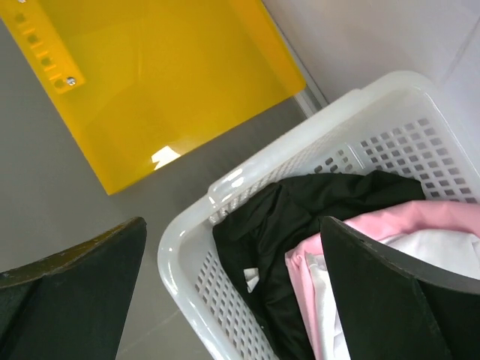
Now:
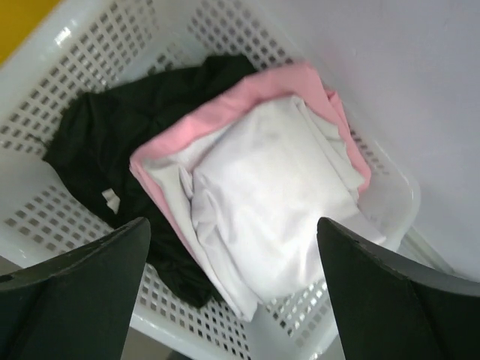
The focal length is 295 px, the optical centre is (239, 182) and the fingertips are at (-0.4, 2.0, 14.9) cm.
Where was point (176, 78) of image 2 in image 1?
[341, 182]
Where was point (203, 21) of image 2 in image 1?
[384, 142]
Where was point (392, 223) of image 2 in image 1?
out of view
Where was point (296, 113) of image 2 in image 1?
[469, 251]
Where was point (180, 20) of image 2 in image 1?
[358, 135]
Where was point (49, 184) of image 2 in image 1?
[208, 251]
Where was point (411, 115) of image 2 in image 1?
out of view
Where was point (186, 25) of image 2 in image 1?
[361, 140]
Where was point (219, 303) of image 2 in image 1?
out of view
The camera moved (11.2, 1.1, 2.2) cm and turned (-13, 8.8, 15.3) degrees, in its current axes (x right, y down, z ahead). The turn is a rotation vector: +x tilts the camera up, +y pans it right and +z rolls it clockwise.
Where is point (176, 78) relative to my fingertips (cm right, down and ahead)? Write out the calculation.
In image 1: (341, 182)
Lens distortion: small
Corrected for the turn = (341, 182) rotated by (13, -8.8, -15.3) degrees = (283, 95)
Shift in x = 283 - 176 = 107 px
Pixels from centre = 283 - 239 = 44 px
Depth = (focal length × move right - pixels from centre × move ahead) / shift = (295 × 11.2 - 44 × 2.2) / 107 = (3304 - 96.8) / 107 = 3207.2 / 107 = 30.0 cm
Right of the camera = (x - centre x) × depth / focal length = (176 - 239) × 30.0 / 295 = -6.4 cm
Down from the camera = (y - centre y) × depth / focal length = (78 - 182) × 30.0 / 295 = -10.6 cm
Offset = (right, down, depth) - fingertips = (-6.4, -10.6, 30.0) - (-0.4, 2.0, 14.9) = (-6.0, -12.6, 15.1) cm
If I closed now, would that point be between the fingertips? no
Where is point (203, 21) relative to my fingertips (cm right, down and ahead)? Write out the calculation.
In image 1: (384, 142)
Lens distortion: small
Corrected for the turn = (384, 142) rotated by (13, -8.8, -15.3) degrees = (315, 43)
Shift in x = 315 - 203 = 112 px
Pixels from centre = 315 - 239 = 76 px
Depth = (focal length × move right - pixels from centre × move ahead) / shift = (295 × 11.2 - 76 × 2.2) / 112 = (3304 - 167.2) / 112 = 3136.8 / 112 = 28.0 cm
Right of the camera ≈ -3.5 cm
Down from the camera ≈ -15.5 cm
Offset = (right, down, depth) - fingertips = (-3.5, -15.5, 28.0) - (-0.4, 2.0, 14.9) = (-3.1, -17.5, 13.1) cm
If I closed now, would that point be between the fingertips? no
